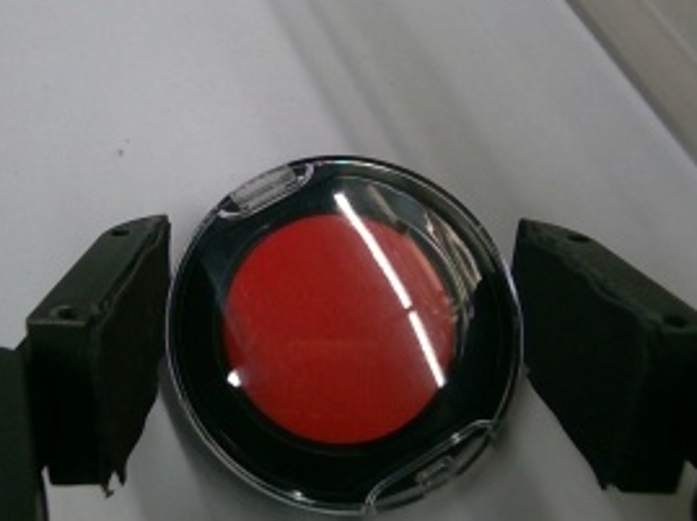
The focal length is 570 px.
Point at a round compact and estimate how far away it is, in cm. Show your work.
Position in the image: (343, 322)
Edges: (169, 335), (519, 335)
Size in the image = 519 - 169 = 350 px
True size ~ 5.1 cm
Depth = focal length * true size / size in the image = 570 * 5.1 / 350 = 8.3 cm
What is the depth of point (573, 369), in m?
0.077
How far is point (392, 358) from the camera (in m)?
0.081
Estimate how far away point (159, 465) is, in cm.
9.7
